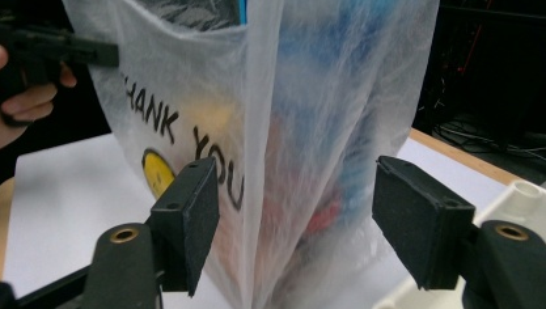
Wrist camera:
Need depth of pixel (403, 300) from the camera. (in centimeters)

Around 16 centimeters.

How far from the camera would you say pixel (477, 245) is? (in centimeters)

Around 7 centimeters.

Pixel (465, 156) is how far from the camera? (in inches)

Around 17 inches.

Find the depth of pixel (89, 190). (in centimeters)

Around 34 centimeters.

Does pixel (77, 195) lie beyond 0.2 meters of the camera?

Yep.

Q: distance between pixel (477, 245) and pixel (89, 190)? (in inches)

Around 15 inches.

